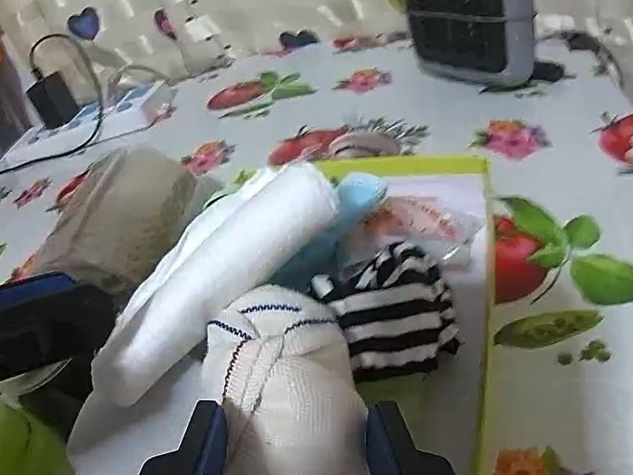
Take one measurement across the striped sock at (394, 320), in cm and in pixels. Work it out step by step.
Actual span ≈ 4.2 cm
Opposite edges: (367, 261), (420, 374)
Span in the image = √((420 - 367)² + (374 - 261)²) = 125 px
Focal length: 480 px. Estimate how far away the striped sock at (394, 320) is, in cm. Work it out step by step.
Distance from the camera = focal length · actual span / span in the image = 480 · 4.2 / 125 = 16.1 cm
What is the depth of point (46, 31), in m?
0.557
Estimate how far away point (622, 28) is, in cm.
37.5
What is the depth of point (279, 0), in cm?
47.8
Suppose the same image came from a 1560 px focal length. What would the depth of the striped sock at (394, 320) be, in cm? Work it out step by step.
Distance from the camera = focal length · actual span / span in the image = 1560 · 4.2 / 125 = 52.4 cm
